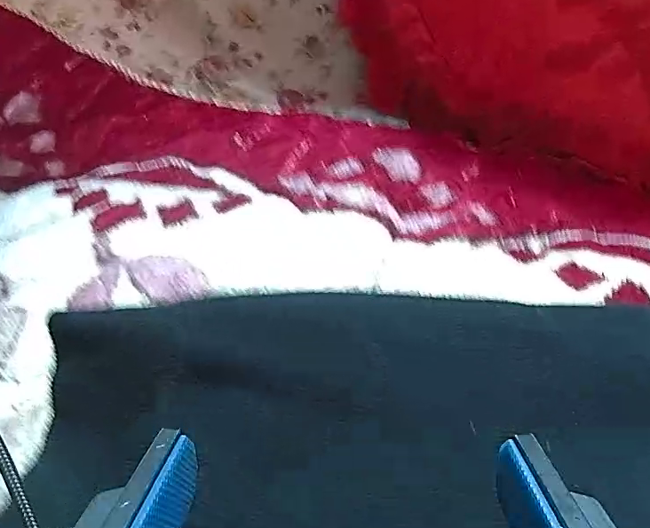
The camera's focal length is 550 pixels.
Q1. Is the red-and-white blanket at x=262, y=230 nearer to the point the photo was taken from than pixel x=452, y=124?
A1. Yep

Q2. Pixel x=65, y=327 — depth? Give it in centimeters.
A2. Pixel x=65, y=327 sits about 17.3cm away.

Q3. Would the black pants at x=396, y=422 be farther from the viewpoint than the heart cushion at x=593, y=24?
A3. Nope

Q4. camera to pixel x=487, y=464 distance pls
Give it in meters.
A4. Around 0.148m.

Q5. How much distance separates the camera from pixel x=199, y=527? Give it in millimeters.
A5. 129mm or so.

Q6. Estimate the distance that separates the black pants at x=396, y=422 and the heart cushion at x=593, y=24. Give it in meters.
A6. Estimated: 0.285m.

